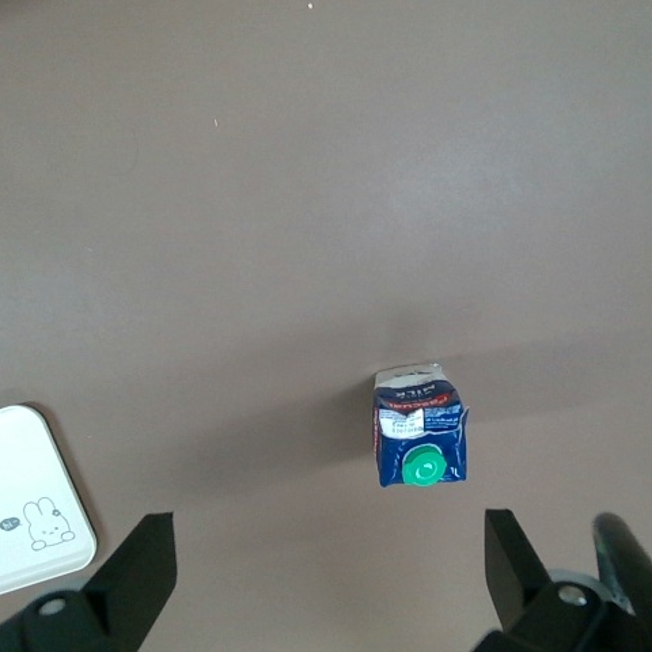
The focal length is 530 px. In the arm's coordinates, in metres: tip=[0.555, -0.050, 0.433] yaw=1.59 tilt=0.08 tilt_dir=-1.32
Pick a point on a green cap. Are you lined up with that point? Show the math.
Green cap: at (423, 462)
Going straight down, the gripper lands at: (380, 329)
Offset right in the picture ≈ 0.040 m
Offset up in the picture ≈ -0.076 m
Picture right, in the arm's axes = (cos(yaw), sin(yaw)) = (cos(1.59), sin(1.59)) = (-0.019, 1.000)
Picture up, in the arm's axes = (-sin(yaw), cos(yaw)) = (-1.000, -0.019)
Move = offset right × picture right + offset up × picture up = 0.040 × (-0.019, 1.000) + (-0.076) × (-1.000, -0.019) = (0.075, 0.041) m
Target = tip + move = (0.555, -0.050) + (0.075, 0.041) = (0.630, -0.009) m
Distance to move = √(0.075² + 0.041²) = 0.085 m
Lined up (within 0.02 m)? 0.085 ≥ 0.02, so no
